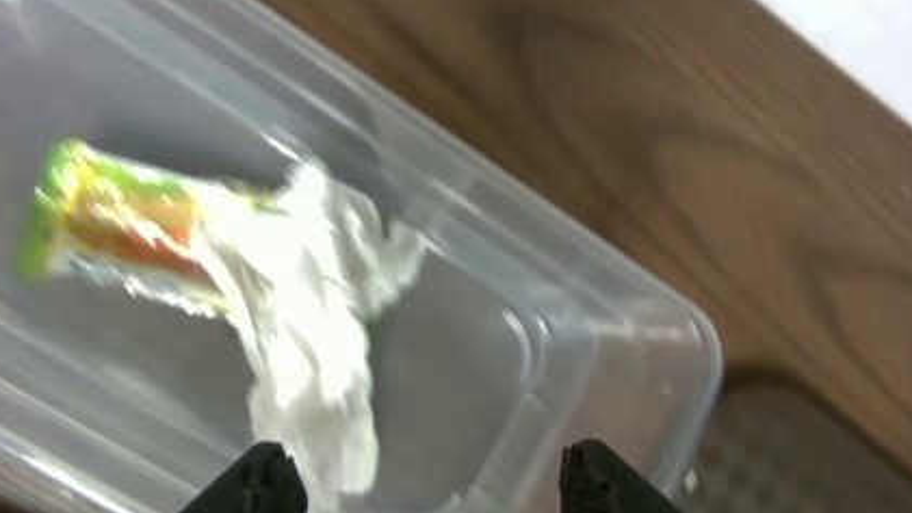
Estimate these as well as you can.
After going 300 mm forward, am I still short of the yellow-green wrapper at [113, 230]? nope
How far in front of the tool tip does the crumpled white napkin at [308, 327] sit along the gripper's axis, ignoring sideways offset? About 130 mm along the axis.
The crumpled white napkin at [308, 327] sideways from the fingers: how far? Around 38 mm to the left.
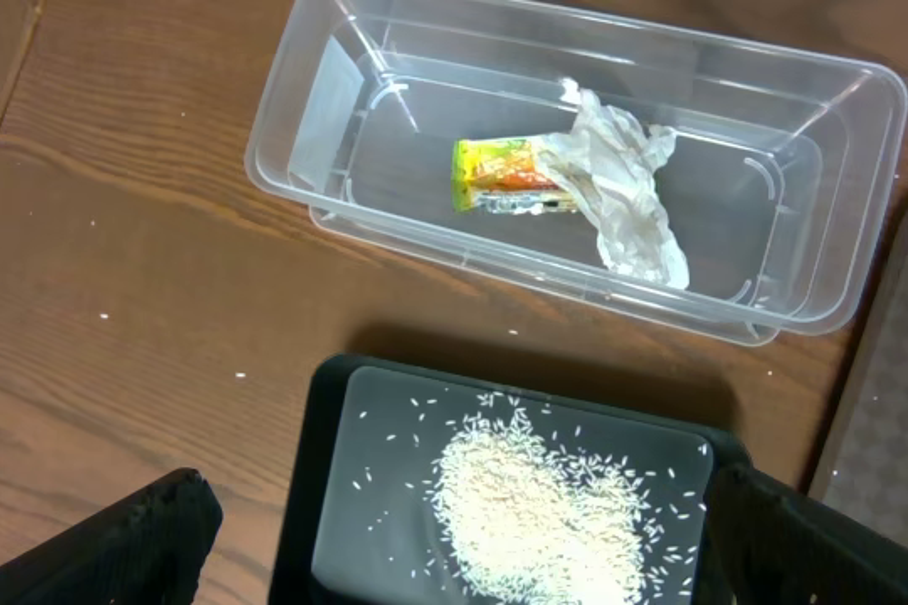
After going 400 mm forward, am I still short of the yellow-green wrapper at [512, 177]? nope
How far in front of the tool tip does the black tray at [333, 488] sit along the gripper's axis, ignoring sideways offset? About 218 mm along the axis.
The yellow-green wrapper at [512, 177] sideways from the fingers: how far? Around 37 mm to the right.
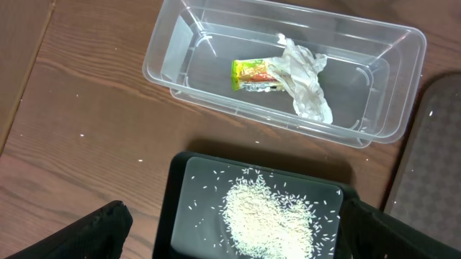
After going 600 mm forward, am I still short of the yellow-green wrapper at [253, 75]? nope
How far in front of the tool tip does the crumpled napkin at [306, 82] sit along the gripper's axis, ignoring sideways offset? About 244 mm along the axis.
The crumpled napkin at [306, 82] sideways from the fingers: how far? Around 101 mm to the right.
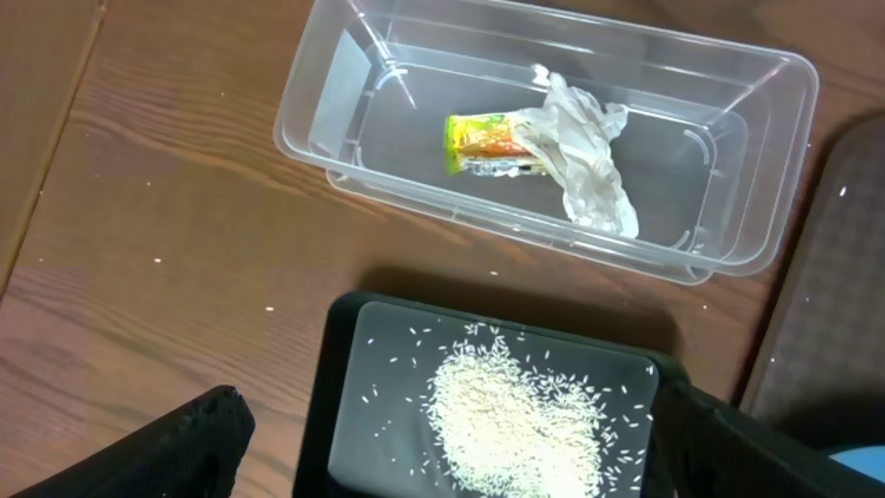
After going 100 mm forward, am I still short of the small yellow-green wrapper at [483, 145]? yep
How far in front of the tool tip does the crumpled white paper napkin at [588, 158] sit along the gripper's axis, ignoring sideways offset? About 241 mm along the axis.
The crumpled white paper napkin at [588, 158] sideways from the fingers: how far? Around 100 mm to the right.
